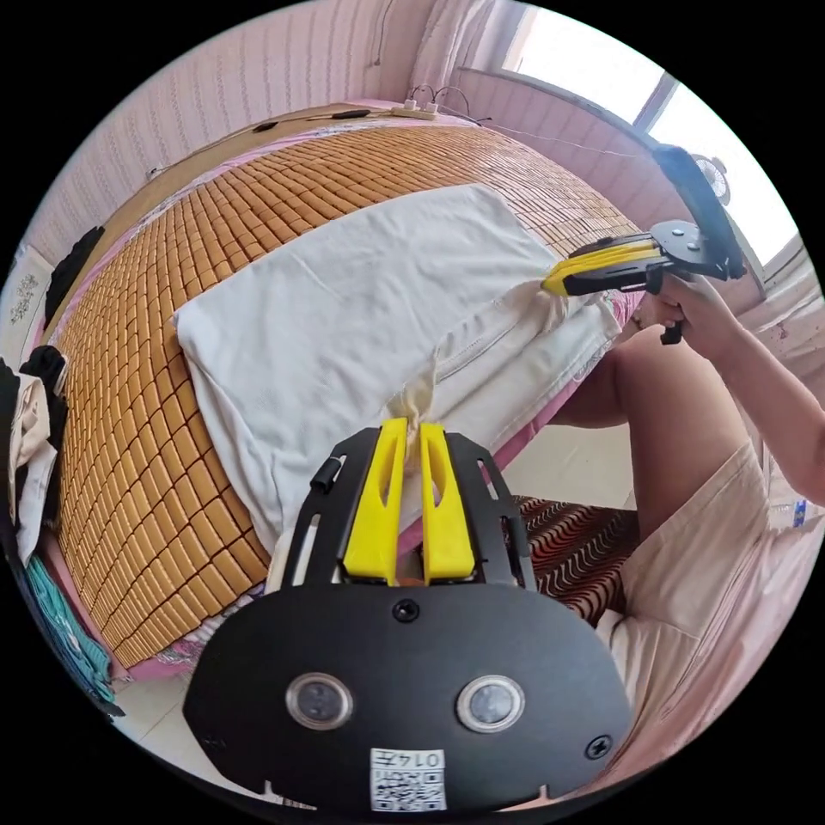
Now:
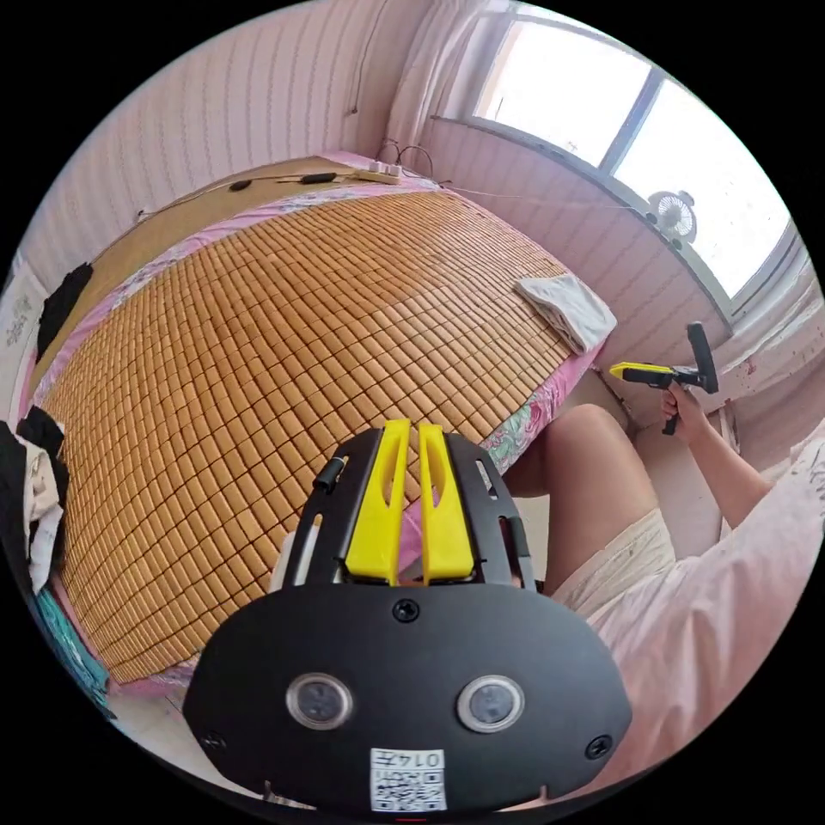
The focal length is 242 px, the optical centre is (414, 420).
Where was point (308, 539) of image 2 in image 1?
on the gripper
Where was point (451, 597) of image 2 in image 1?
on the gripper
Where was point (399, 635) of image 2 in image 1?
on the gripper
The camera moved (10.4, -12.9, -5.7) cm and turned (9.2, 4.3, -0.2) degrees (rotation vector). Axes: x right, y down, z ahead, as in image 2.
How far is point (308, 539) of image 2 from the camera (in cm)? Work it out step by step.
In image 1: it moves with the camera, so can't triangulate
Estimated depth ≈ 6.6 cm
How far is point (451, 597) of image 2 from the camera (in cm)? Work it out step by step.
In image 1: it moves with the camera, so can't triangulate
Estimated depth ≈ 4.8 cm
